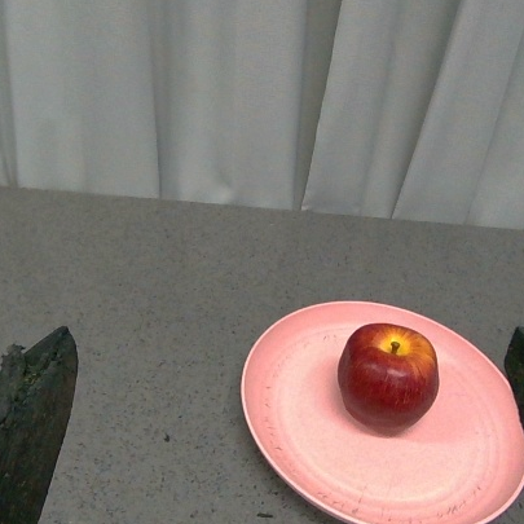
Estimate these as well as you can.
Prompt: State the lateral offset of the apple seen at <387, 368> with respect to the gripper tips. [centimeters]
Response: right: 9.9 cm

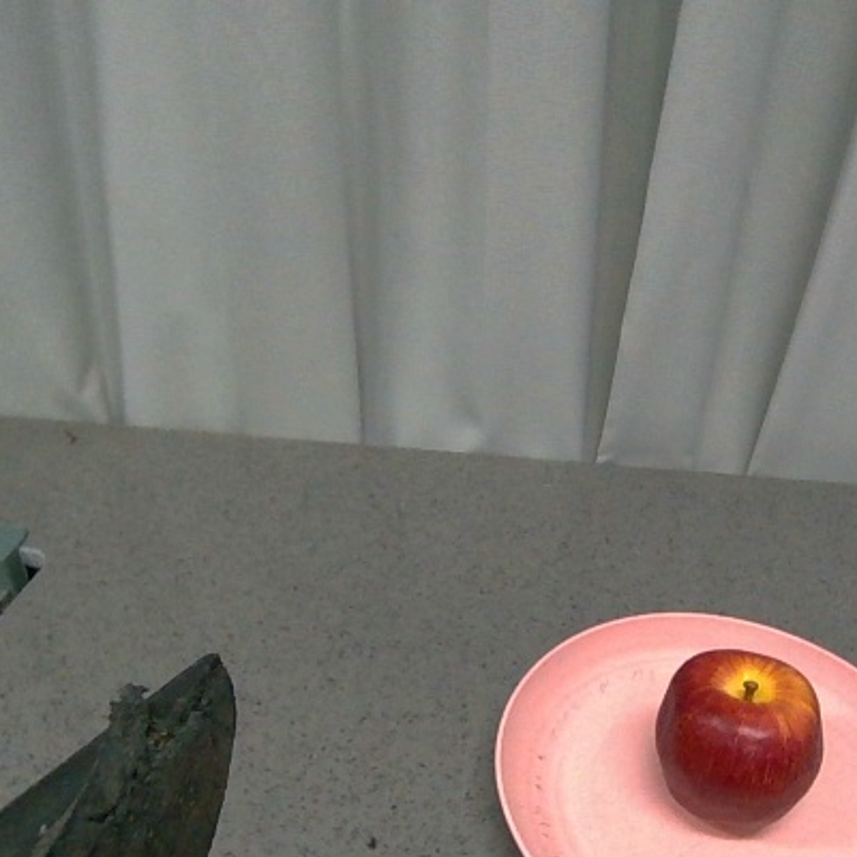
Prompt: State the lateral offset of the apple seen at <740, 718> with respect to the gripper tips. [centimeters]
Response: right: 9.6 cm

